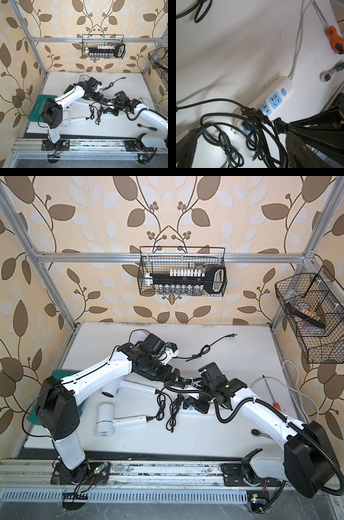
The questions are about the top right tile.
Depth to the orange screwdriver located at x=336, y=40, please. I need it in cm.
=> 40.5
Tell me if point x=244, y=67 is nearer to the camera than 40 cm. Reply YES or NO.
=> YES
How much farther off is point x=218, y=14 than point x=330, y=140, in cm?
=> 5.8
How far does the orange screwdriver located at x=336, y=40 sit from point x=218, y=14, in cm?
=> 41.6
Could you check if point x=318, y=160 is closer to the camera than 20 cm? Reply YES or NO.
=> YES
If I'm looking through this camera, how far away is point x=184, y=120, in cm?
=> 16.8
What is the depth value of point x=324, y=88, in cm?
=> 40.9
